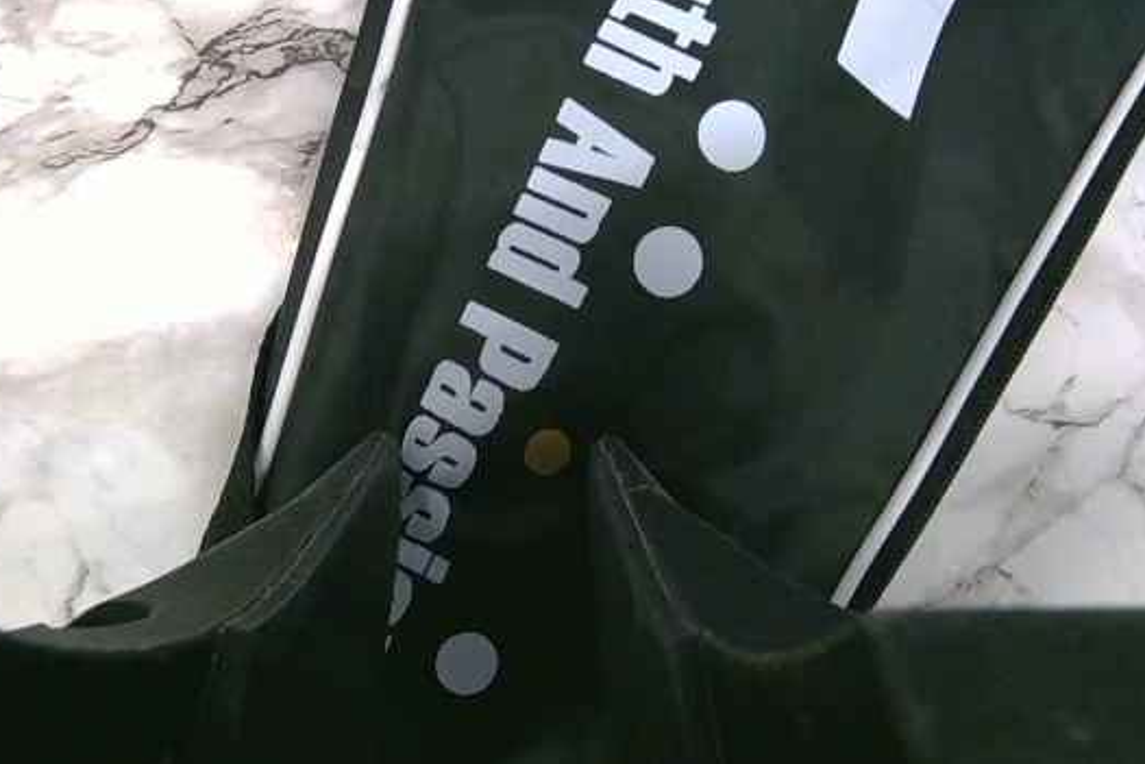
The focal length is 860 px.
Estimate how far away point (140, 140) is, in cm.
16.0
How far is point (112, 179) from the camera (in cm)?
15.9
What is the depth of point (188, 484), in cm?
16.6
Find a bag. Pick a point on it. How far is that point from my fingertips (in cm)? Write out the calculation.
Where the fingertips would meet: at (493, 457), depth ≈ 14.9 cm
Bag: at (745, 120), depth ≈ 15.7 cm
Ahead = object depth − fingertip depth = 15.7 − 14.9 = 0.8 cm
Right of the fingertips ≈ 4.6 cm
Down from the fingertips ≈ -6.1 cm
Straight-line distance = √(ahead² + right² + down²) = √(0.8² + 4.6² + (-6.1)²) = 7.7 cm
